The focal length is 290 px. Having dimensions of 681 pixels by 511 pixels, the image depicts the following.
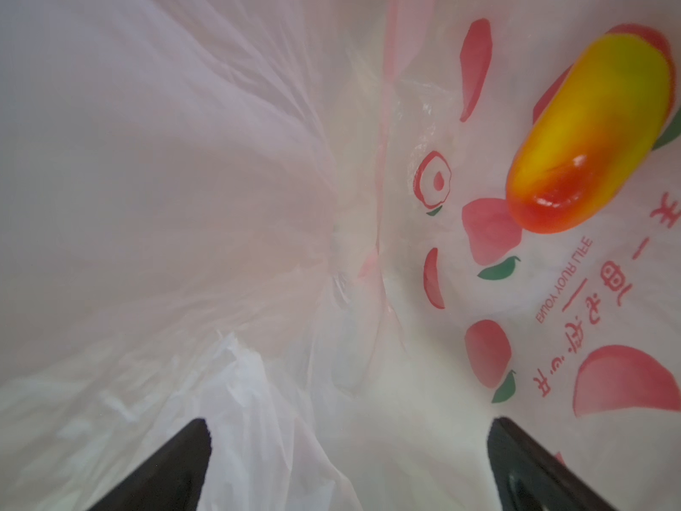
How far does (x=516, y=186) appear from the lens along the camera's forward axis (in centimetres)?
16.1

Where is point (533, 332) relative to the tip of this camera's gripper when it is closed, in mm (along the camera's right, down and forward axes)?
(141, -2, 113)

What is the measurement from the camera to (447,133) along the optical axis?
0.813 feet

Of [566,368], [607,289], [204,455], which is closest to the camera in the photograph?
[204,455]

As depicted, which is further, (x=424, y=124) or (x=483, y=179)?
(x=424, y=124)

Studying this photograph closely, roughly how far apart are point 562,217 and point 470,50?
0.136m

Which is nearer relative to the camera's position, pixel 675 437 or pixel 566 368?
pixel 675 437

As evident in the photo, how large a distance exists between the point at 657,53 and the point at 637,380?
0.150 meters

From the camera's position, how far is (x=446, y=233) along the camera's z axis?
0.272m

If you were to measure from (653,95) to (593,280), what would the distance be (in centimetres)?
8.9

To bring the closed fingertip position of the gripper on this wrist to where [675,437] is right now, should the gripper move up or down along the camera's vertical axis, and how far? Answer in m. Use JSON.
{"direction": "down", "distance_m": 0.032}

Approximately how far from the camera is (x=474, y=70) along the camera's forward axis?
21.0cm

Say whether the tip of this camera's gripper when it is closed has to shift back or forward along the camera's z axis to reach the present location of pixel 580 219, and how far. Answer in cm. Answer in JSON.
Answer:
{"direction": "forward", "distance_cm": 5.7}

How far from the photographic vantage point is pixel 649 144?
0.417 feet

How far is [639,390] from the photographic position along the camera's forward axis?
14.9 cm

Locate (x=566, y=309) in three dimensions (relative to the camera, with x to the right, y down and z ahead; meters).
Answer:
(0.147, 0.033, 0.180)

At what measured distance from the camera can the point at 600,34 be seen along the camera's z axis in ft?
0.466

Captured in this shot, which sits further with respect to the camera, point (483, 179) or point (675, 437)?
point (483, 179)

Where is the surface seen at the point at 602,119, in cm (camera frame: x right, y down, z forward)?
(11.7, -5.6, 12.7)

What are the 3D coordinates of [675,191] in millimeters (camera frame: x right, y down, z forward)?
(150, -27, 125)

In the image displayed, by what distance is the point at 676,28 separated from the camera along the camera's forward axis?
0.119m

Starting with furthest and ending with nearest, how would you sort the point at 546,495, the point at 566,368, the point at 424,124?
1. the point at 424,124
2. the point at 566,368
3. the point at 546,495

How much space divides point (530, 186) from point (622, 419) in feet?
0.462

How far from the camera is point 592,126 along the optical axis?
12.9 cm

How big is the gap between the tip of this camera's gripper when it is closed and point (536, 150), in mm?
158

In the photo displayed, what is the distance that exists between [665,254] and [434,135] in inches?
7.04

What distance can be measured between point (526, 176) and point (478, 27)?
116mm
